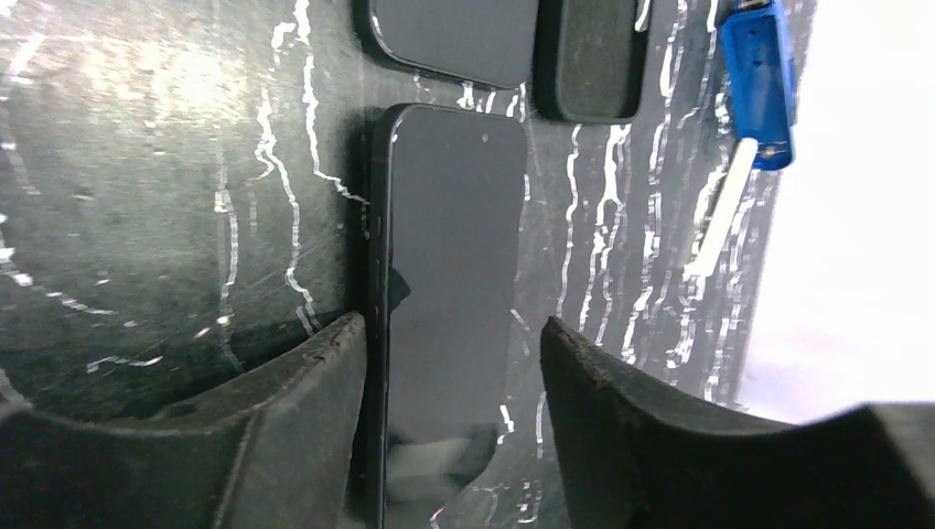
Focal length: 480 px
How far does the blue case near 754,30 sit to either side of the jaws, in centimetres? 19.7 centimetres to the right
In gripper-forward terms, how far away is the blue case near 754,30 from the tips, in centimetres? about 23.7 centimetres
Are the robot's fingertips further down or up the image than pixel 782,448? up
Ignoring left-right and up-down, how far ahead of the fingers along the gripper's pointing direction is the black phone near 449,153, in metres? about 0.037 metres
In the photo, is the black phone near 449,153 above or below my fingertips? above
